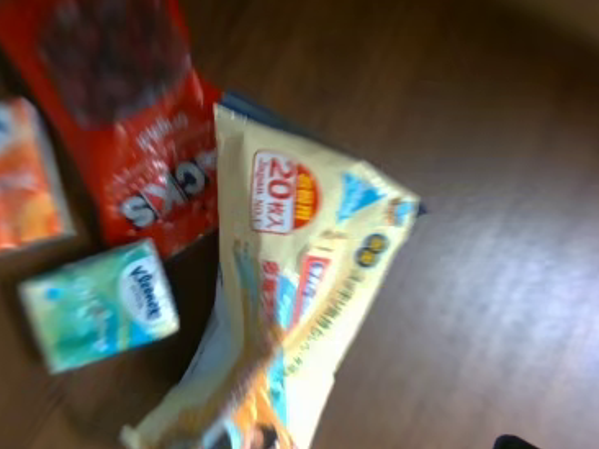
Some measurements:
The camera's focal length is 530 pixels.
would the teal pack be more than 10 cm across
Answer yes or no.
no
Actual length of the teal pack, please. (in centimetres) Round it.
8
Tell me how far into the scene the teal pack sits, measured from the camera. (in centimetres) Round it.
30
